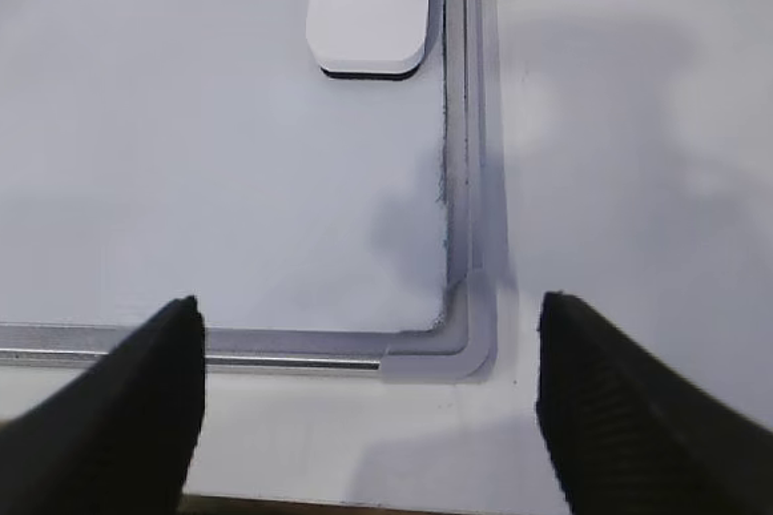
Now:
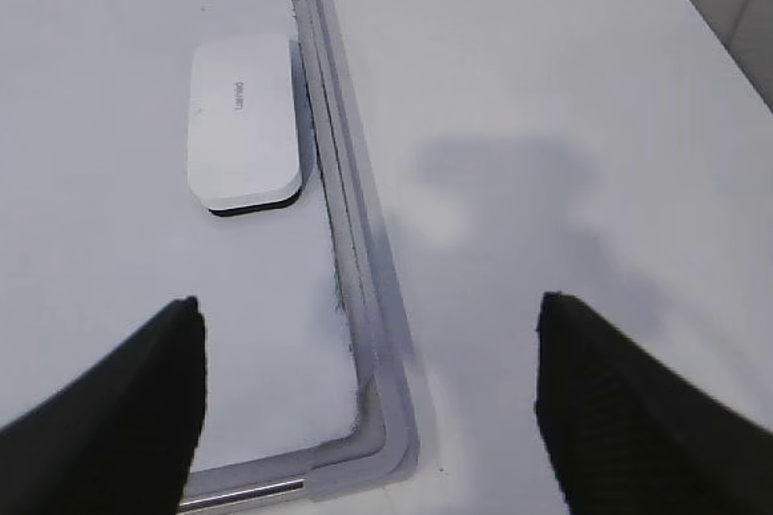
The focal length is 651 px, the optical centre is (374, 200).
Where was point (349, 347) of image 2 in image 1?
[443, 243]
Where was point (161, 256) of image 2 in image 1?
[267, 108]
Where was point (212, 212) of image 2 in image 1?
[324, 71]
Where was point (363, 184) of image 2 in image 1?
[488, 69]
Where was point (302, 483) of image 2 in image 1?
[377, 365]
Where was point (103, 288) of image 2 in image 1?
[207, 130]
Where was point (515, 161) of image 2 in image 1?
[664, 74]
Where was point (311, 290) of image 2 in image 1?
[414, 176]
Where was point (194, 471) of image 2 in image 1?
[275, 329]
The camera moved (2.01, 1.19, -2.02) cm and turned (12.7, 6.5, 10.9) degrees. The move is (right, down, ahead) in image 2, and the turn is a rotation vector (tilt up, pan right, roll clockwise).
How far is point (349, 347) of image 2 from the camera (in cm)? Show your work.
In image 1: (443, 243)
Lens distortion: small
With the camera's turn undone = (443, 243) rotated by (-12.7, -6.5, -10.9) degrees = (391, 384)
Shift in x = 391 - 349 = 42 px
Pixels from centre = 391 - 374 = 17 px
Depth = (focal length * move right - pixels from centre * move ahead) / shift = (651 * 2.01 - 17 * (-2.02)) / 42 = (1308.51 - (-34.34)) / 42 = 1342.85 / 42 = 32.0 cm
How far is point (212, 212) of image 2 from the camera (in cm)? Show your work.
In image 1: (324, 71)
Lens distortion: small
With the camera's turn undone = (324, 71) rotated by (-12.7, -6.5, -10.9) degrees = (240, 234)
Shift in x = 240 - 212 = 28 px
Pixels from centre = 240 - 374 = -134 px
Depth = (focal length * move right - pixels from centre * move ahead) / shift = (651 * 2.01 - (-134) * (-2.02)) / 28 = (1308.51 - 270.68) / 28 = 1037.83 / 28 = 37.1 cm
